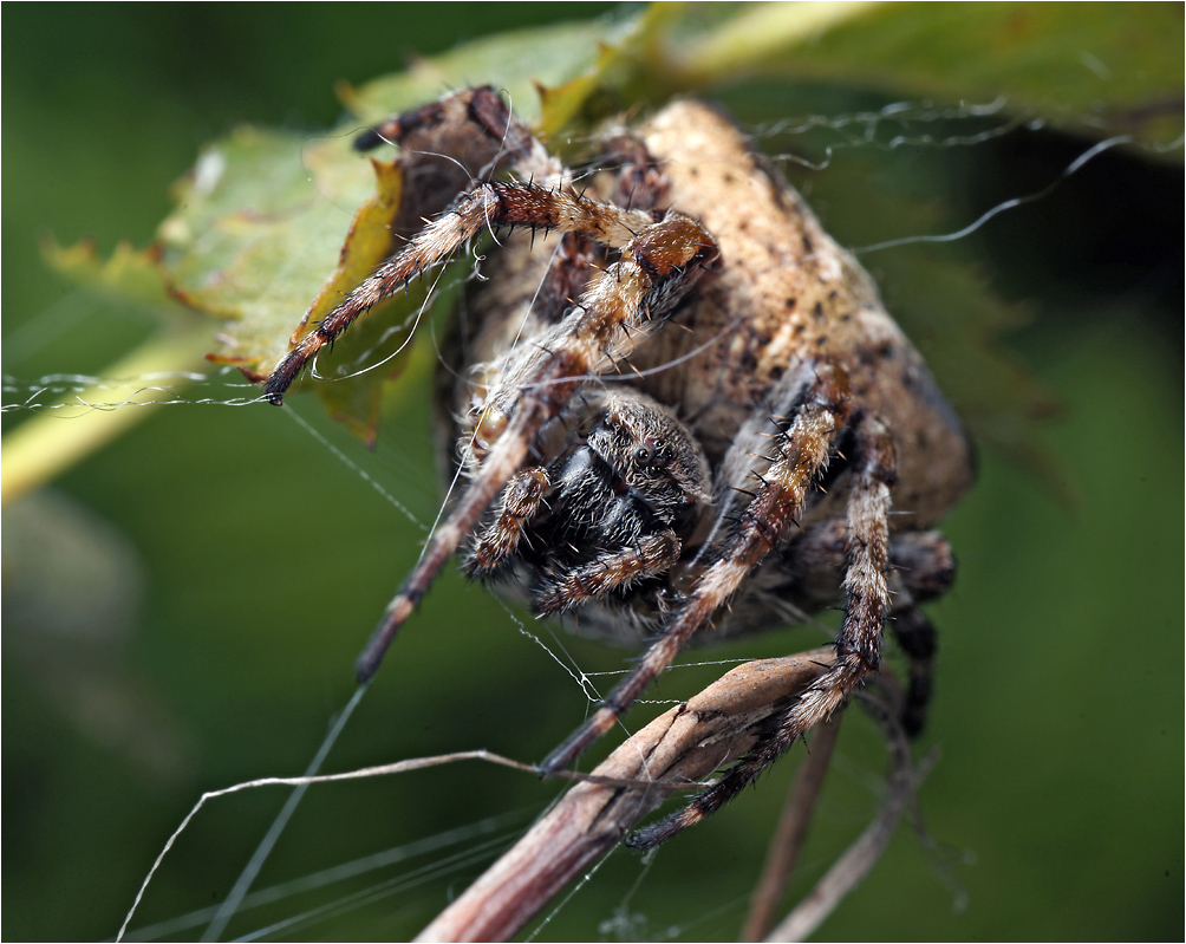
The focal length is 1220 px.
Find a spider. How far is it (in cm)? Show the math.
Location: (668, 408)
Edge pixels: (436, 105), (917, 728)
Size in the image = √((917 − 436)² + (728 − 105)²) = 787 px
Real size ≈ 2.1 cm
Depth = focal length × real size / size in the image = 1220 × 2.1 / 787 = 3.3 cm
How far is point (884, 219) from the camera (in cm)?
4.3
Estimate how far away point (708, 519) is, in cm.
3.3
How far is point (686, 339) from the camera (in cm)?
3.5
